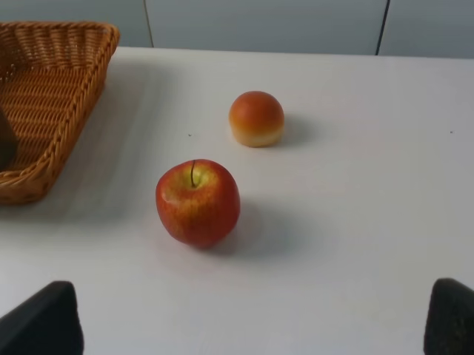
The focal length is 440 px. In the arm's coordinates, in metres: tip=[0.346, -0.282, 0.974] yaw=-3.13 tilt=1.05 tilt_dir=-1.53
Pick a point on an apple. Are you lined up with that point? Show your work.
Apple: pixel (198, 200)
Where the gripper would land if lowered straight down: below the picture
Gap right in the picture ≈ -0.049 m
Gap up in the picture ≈ 0.176 m
Picture right, in the arm's axes = (cos(yaw), sin(yaw)) = (cos(-3.13), sin(-3.13)) = (-1.000, -0.012)
Picture up, in the arm's axes = (-sin(yaw), cos(yaw)) = (0.012, -1.000)
Move = gap right × picture right + gap up × picture up = -0.049 × (-1.000, -0.012) + 0.176 × (0.012, -1.000) = (0.051, -0.175) m
Target = tip + move = (0.346, -0.282) + (0.051, -0.175) = (0.397, -0.457) m
Length of the move = √(0.051² + (-0.175)²) = 0.182 m
Lined up (within 0.02 m)? 0.182 ≥ 0.02, so no
